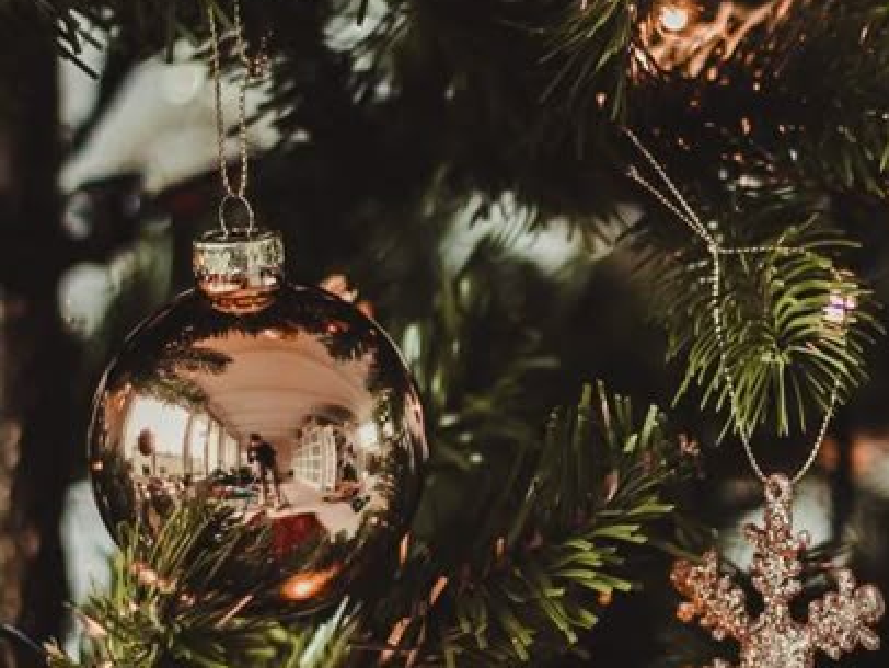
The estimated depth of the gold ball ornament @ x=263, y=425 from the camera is 81.7cm.
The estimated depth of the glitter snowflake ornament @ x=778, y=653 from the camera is 87.9cm.
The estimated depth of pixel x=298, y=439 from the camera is 81.9cm.
